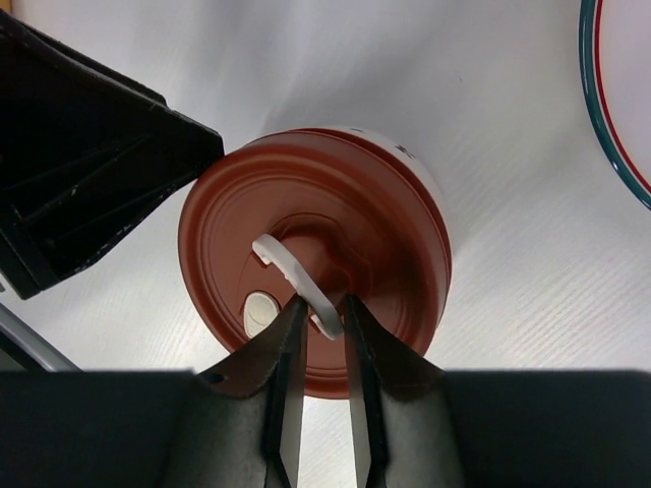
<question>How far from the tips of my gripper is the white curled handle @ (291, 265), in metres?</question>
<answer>0.022 meters</answer>
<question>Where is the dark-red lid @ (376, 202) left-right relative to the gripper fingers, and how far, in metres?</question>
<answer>0.017 meters to the right</answer>
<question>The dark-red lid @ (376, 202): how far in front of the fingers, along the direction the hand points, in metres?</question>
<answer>0.014 meters</answer>
